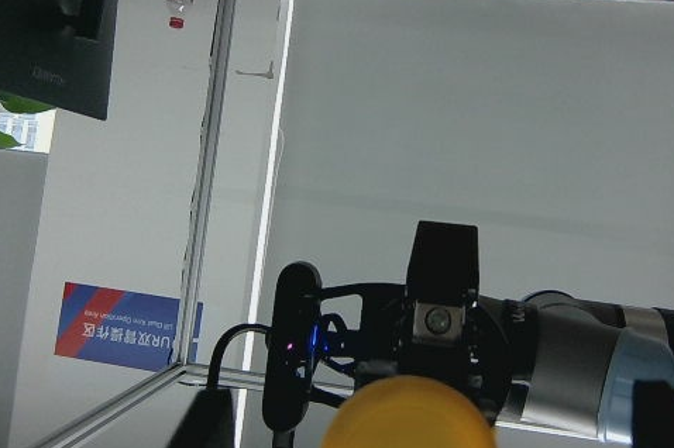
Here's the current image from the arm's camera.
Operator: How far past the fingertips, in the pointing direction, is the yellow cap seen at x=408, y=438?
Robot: approximately 0.012 meters
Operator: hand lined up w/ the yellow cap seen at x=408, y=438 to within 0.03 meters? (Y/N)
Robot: Y
